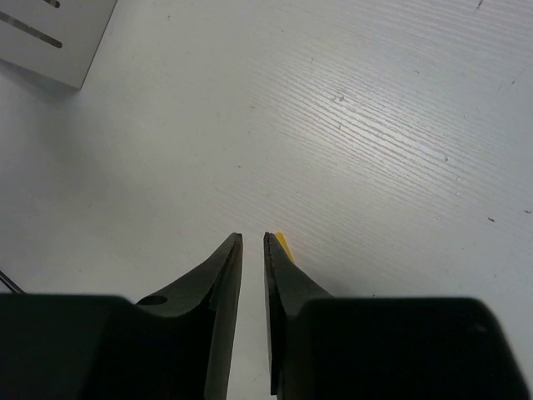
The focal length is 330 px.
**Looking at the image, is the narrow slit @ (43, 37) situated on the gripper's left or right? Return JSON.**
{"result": "left"}

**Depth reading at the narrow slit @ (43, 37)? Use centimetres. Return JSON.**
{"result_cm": 29}

